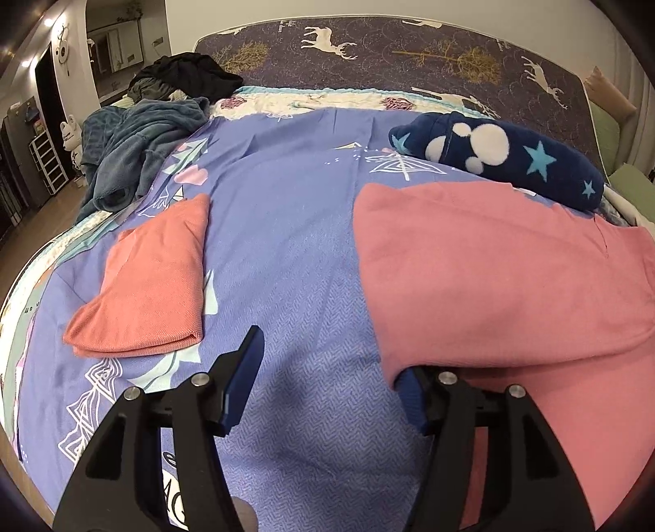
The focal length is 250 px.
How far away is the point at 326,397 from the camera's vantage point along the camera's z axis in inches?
4.48

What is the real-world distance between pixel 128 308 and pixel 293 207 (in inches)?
8.70

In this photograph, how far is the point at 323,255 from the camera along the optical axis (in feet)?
0.626

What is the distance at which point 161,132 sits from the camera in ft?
1.508

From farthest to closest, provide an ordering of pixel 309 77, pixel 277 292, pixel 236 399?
1. pixel 309 77
2. pixel 277 292
3. pixel 236 399

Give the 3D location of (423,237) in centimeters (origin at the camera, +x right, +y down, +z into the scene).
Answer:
(6.3, -1.8, 15.2)

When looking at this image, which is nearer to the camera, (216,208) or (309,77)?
(216,208)

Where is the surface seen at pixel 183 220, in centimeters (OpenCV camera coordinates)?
(-20.6, -6.6, 32.4)

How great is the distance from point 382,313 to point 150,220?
1.344 feet

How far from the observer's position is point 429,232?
6.12 inches

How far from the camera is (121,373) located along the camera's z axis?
19.4cm

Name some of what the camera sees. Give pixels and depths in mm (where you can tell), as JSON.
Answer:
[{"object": "folded salmon garment", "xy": [152, 278], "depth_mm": 248}, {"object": "large pink garment", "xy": [491, 278], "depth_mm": 124}, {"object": "teal blanket", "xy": [143, 139], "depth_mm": 423}, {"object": "deer-print mattress", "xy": [409, 49]}, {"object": "blue patterned bedsheet", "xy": [287, 229], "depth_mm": 243}]

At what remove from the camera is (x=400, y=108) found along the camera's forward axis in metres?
0.550

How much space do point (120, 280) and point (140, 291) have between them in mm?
71

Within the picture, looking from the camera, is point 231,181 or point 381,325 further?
point 231,181

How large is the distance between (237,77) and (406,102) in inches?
25.29

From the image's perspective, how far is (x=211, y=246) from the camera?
298 millimetres

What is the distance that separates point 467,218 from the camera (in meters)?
0.169
